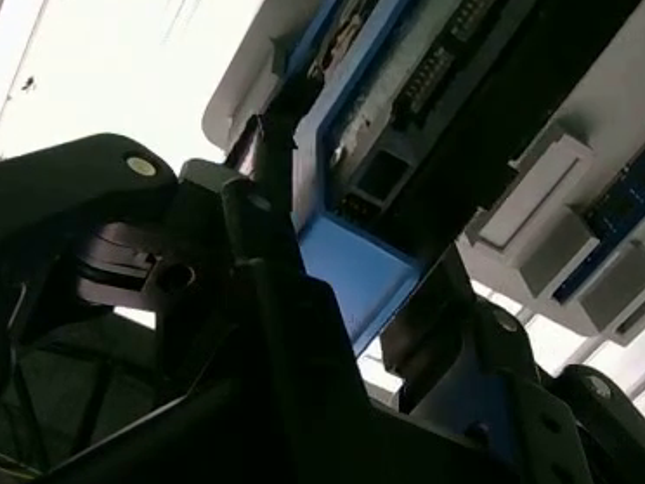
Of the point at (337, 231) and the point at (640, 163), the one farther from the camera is the point at (640, 163).
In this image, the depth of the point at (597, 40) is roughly 0.102 meters.
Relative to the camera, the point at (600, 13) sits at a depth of 0.101 meters.
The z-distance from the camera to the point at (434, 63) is 0.105 meters.
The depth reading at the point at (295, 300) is 0.090 meters.
